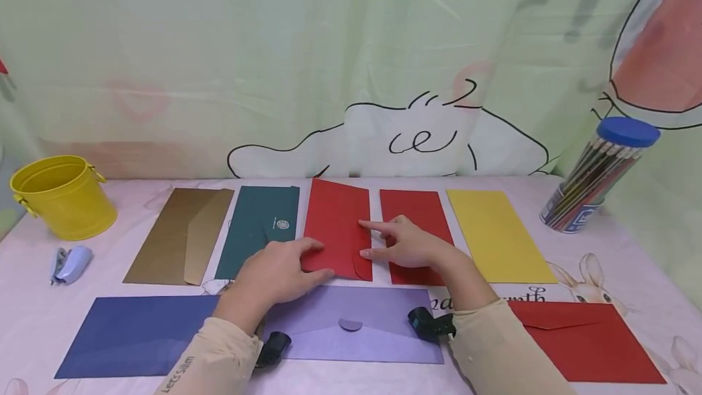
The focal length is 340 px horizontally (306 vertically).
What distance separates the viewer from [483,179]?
2.334 feet

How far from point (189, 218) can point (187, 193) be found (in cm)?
7.8

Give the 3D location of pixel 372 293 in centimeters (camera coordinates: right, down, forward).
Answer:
(2.9, 14.7, 47.9)

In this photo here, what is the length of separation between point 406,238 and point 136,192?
1.593ft

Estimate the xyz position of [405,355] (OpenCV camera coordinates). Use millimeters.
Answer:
(65, 209, 415)

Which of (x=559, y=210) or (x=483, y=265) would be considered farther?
(x=559, y=210)

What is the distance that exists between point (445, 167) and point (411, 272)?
0.898 feet

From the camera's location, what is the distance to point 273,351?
378mm

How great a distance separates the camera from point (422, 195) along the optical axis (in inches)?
25.66

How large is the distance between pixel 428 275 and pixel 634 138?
0.329 m

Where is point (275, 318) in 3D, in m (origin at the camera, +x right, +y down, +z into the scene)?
(-0.097, 0.172, 0.437)

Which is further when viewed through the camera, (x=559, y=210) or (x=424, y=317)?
(x=559, y=210)

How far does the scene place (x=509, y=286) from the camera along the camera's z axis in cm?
50.7

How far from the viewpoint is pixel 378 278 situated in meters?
0.500

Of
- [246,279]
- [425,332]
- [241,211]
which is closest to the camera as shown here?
[246,279]

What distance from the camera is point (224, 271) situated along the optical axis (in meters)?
0.494

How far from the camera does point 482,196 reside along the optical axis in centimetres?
66.3

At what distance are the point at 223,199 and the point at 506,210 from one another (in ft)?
1.651

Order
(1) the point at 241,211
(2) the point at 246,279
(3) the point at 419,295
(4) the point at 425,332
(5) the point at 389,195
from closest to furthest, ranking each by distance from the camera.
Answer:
(2) the point at 246,279 → (4) the point at 425,332 → (3) the point at 419,295 → (1) the point at 241,211 → (5) the point at 389,195

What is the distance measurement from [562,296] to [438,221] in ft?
0.679

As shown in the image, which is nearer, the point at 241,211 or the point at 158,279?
the point at 158,279

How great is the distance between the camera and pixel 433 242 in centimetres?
44.4

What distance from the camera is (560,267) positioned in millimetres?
541
